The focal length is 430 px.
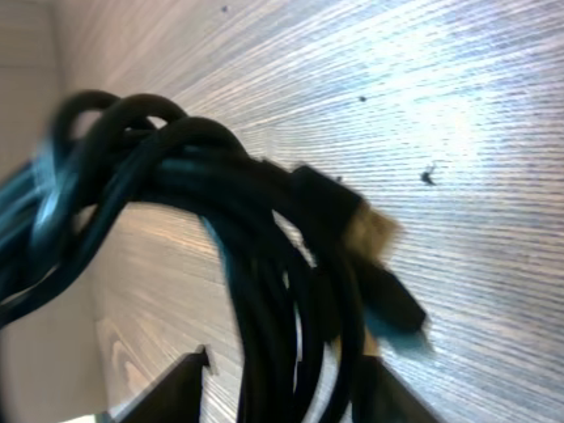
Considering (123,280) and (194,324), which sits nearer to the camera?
(194,324)

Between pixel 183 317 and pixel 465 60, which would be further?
pixel 183 317

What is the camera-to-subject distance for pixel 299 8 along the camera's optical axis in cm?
22.3

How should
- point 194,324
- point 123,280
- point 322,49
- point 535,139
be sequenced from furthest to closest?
point 123,280 → point 194,324 → point 322,49 → point 535,139

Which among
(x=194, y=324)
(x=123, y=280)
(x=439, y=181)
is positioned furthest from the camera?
(x=123, y=280)

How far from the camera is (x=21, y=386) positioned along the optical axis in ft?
2.51

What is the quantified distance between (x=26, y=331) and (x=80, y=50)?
50.9cm

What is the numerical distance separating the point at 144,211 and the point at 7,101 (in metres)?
0.45

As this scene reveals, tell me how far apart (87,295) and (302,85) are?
75.3 cm

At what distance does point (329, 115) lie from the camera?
215mm

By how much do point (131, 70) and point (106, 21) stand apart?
0.10 meters

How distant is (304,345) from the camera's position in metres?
0.10

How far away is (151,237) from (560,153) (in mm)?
414

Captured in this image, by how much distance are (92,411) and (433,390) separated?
859 mm

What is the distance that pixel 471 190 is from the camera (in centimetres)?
15.8

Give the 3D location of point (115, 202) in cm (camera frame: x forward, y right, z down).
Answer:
(8.5, -3.3, -0.2)

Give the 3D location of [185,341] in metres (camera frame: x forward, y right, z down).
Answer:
(0.433, -0.099, 0.133)

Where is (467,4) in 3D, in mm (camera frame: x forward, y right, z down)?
(150, 66, -73)

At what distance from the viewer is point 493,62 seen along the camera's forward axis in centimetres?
14.5

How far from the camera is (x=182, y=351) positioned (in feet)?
1.45

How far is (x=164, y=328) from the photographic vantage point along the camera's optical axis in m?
0.48

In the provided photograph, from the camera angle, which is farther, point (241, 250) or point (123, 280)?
point (123, 280)

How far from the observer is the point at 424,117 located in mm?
171
